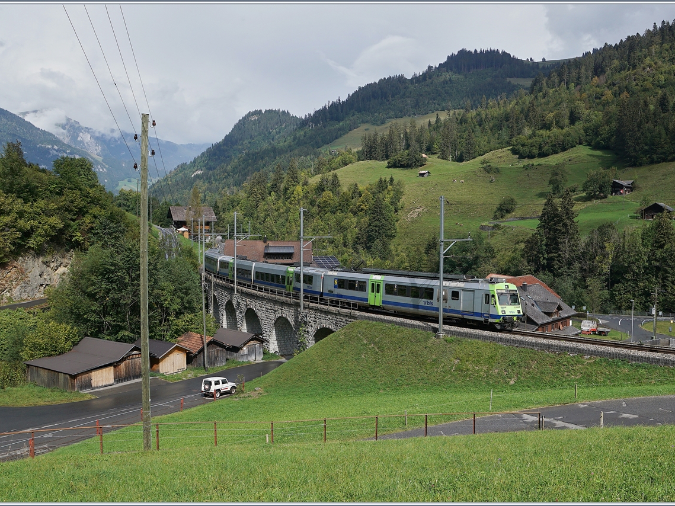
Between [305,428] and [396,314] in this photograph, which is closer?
[305,428]

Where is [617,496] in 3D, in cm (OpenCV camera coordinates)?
(499, 434, 803)

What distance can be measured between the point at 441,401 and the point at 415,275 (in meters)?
13.6

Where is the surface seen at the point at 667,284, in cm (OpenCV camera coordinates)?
(4638, 447, 6318)

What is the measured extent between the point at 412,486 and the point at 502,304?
20044 millimetres

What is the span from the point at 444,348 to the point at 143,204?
1835 cm

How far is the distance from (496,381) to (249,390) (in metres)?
15.4

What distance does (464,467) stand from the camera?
31.5 ft

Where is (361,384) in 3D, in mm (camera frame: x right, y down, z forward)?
(1376, 7593, 26099)

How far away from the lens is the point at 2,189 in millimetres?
55442

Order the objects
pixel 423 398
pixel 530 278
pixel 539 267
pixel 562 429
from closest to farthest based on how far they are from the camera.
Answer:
pixel 562 429
pixel 423 398
pixel 530 278
pixel 539 267

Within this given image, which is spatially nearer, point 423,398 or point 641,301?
point 423,398

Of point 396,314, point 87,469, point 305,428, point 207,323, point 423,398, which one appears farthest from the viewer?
point 207,323

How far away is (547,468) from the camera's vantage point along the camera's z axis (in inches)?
363

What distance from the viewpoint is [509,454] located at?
1037 cm

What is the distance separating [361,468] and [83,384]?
3215 centimetres

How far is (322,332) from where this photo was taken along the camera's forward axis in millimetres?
38288

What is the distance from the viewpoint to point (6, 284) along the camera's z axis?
5274cm

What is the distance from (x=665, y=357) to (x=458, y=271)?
192ft

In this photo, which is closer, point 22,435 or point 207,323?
point 22,435

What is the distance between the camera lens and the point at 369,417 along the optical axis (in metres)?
15.1

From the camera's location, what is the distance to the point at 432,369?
2498 cm

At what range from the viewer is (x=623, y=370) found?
20201 millimetres
